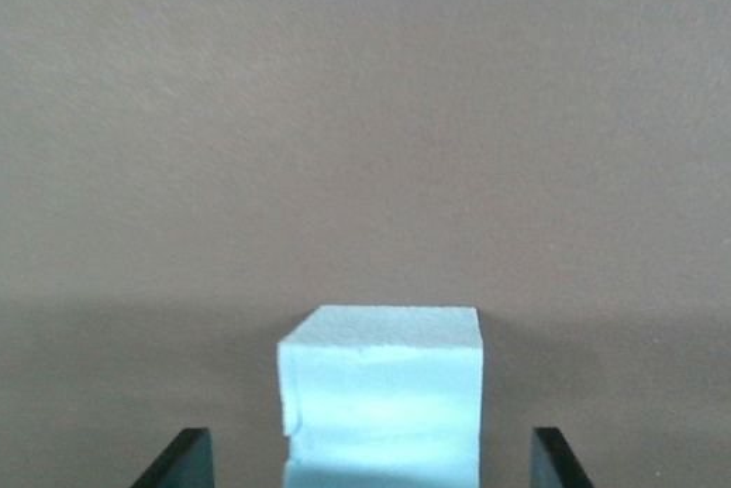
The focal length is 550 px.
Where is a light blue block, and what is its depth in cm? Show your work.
Location: (382, 382)
Edges: (285, 428), (478, 431)
Span in pixels = √((478 - 285)² + (431 - 428)²) = 193 px
Physical span ≈ 5.5 cm
Distance from the camera = focal length × physical span / span in pixels = 550 × 5.5 / 193 = 15.7 cm
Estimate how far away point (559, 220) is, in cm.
20.3
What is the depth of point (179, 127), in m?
0.208
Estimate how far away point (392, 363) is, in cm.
15.2
